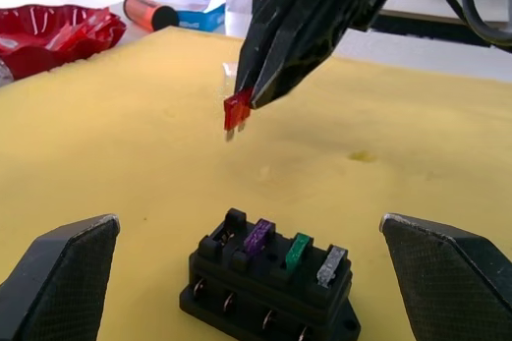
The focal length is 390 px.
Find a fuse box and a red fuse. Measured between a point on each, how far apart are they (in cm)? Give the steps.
Fuse box: at (271, 290), depth ≈ 15.8 cm
Red fuse: at (235, 112), depth ≈ 15.4 cm
Difference in the image plane ≈ 7.3 cm
Depth difference = 15.8 - 15.4 = 0.4 cm
Distance = sqrt(difference in the image plane^2 + depth difference^2) = sqrt(7.3^2 + 0.4^2) = 7.3 cm
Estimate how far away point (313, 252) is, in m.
0.170
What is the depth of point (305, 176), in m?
0.269
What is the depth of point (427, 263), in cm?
8.3
